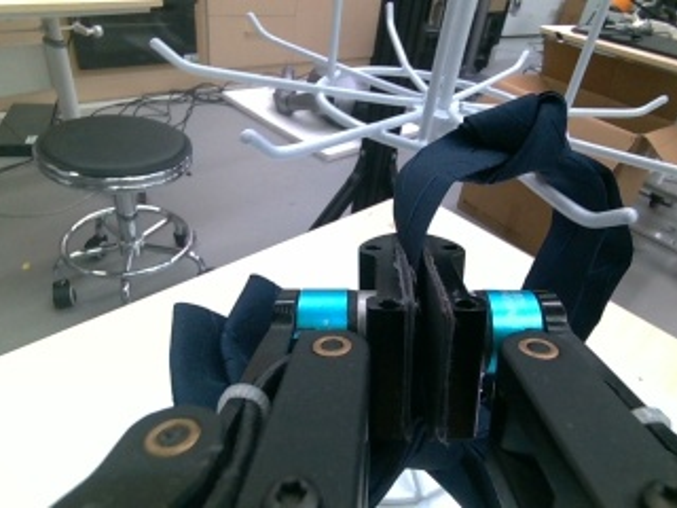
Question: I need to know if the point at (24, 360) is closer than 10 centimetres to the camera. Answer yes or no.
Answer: No.

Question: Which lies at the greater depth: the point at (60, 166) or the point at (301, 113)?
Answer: point at (301, 113)

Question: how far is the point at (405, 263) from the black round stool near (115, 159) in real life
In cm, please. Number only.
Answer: 102.5

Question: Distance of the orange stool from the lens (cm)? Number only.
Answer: Not in view.

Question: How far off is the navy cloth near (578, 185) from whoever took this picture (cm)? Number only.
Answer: 11.8

